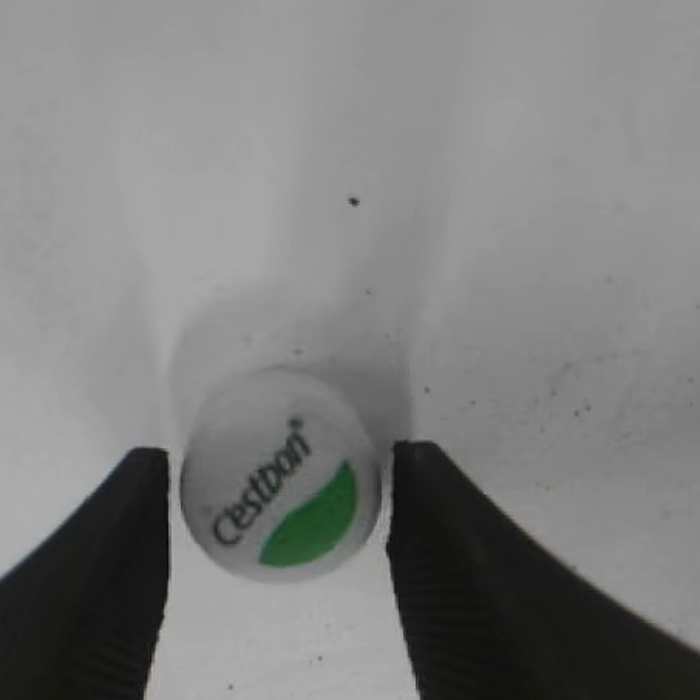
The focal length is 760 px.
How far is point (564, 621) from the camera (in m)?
0.073
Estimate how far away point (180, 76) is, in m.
0.104
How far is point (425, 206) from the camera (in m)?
0.108
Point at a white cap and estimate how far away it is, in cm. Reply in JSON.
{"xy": [282, 498], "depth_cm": 10.9}
